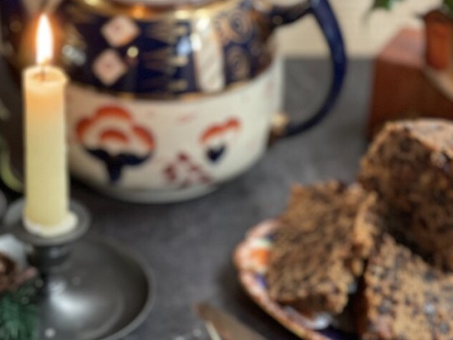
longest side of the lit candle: 118 mm
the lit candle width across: 21 mm
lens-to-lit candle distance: 807 mm
